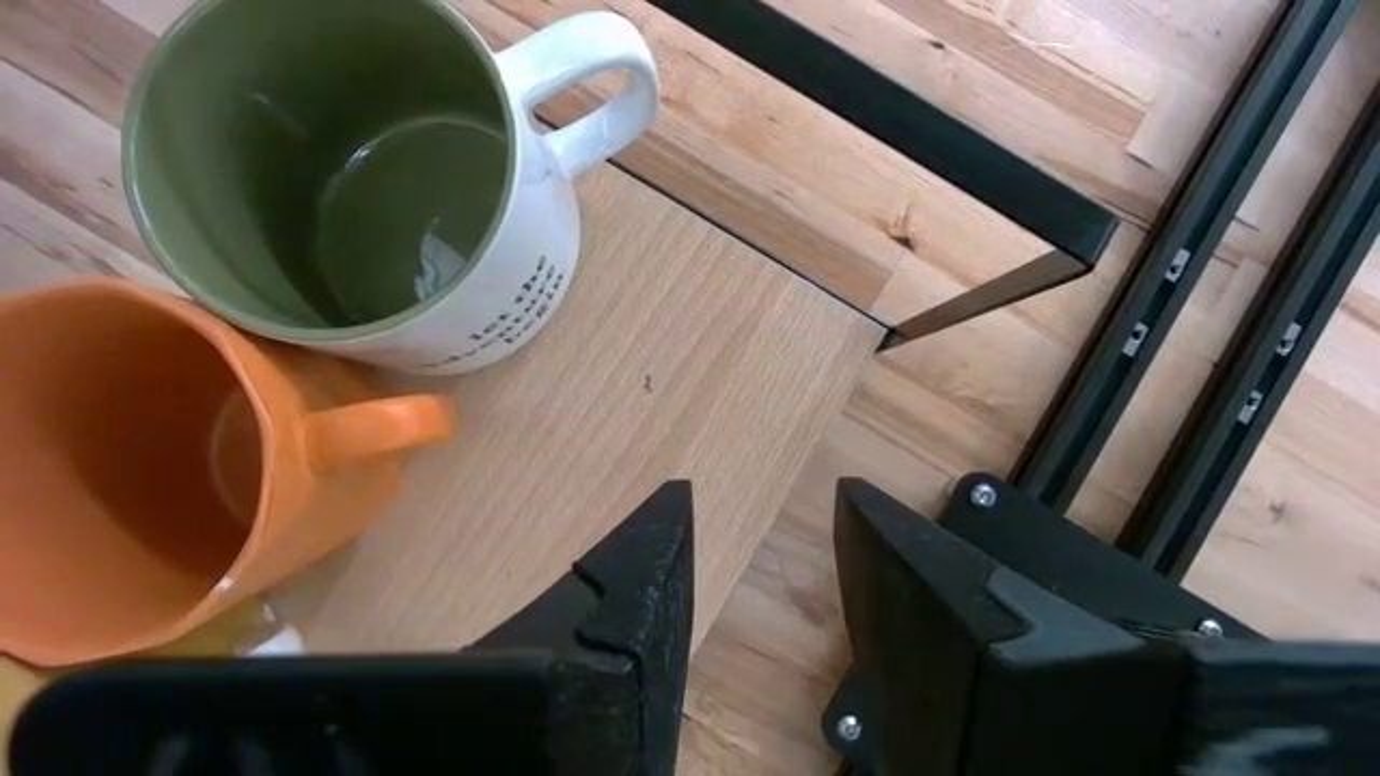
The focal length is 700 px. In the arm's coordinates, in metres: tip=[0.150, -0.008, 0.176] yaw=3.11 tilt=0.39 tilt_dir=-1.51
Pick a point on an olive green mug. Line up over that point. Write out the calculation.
Olive green mug: pixel (346, 184)
Spot straight below the gripper: (748, 449)
Offset right in the picture ≈ -0.145 m
Offset up in the picture ≈ 0.095 m
Picture right, in the arm's axes = (cos(yaw), sin(yaw)) = (cos(3.11), sin(3.11)) = (-1.000, 0.032)
Picture up, in the arm's axes = (-sin(yaw), cos(yaw)) = (-0.032, -1.000)
Move = offset right × picture right + offset up × picture up = -0.145 × (-1.000, 0.032) + 0.095 × (-0.032, -1.000) = (0.142, -0.100) m
Goal = tip + move = (0.150, -0.008) + (0.142, -0.100) = (0.292, -0.108) m
Length of the move = √(0.142² + (-0.100)²) = 0.174 m
Already lined up (within 0.02 m)? 0.174 ≥ 0.02, so no
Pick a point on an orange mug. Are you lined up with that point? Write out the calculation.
Orange mug: pixel (149, 466)
Spot straight below the gripper: (748, 449)
Offset right in the picture ≈ -0.190 m
Offset up in the picture ≈ -0.004 m
Picture right, in the arm's axes = (cos(yaw), sin(yaw)) = (cos(3.11), sin(3.11)) = (-1.000, 0.032)
Picture up, in the arm's axes = (-sin(yaw), cos(yaw)) = (-0.032, -1.000)
Move = offset right × picture right + offset up × picture up = -0.190 × (-1.000, 0.032) + (-0.004) × (-0.032, -1.000) = (0.190, -0.002) m
Goal = tip + move = (0.150, -0.008) + (0.190, -0.002) = (0.340, -0.010) m
Length of the move = √(0.190² + (-0.002)²) = 0.190 m
Lined up (within 0.02 m)? 0.190 ≥ 0.02, so no
